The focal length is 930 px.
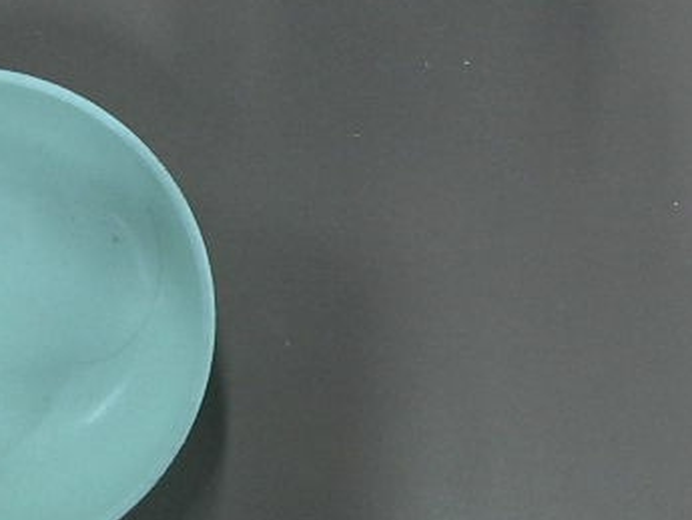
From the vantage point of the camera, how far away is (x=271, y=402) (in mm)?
308

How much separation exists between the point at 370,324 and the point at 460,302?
3.0 centimetres

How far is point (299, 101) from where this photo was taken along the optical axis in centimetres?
30.2

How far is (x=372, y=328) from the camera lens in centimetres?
30.5

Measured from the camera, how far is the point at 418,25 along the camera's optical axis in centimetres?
29.9

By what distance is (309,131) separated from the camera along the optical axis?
0.30 meters

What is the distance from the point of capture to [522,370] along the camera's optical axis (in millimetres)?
303

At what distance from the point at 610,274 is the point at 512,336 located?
3.8 cm

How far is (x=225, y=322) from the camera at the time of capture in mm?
307

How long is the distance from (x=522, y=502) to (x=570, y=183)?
0.346 feet

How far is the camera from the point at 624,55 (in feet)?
0.97

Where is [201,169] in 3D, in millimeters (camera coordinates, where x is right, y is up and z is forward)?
(-47, 30, 305)

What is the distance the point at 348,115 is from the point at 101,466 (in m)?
0.13

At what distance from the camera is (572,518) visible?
0.30 meters

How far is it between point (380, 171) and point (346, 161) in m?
0.01

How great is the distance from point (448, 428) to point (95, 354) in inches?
4.59

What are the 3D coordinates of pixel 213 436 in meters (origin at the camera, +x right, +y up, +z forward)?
(-0.043, -0.058, 0.309)

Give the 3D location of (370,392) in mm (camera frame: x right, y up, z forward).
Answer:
(8, -43, 306)
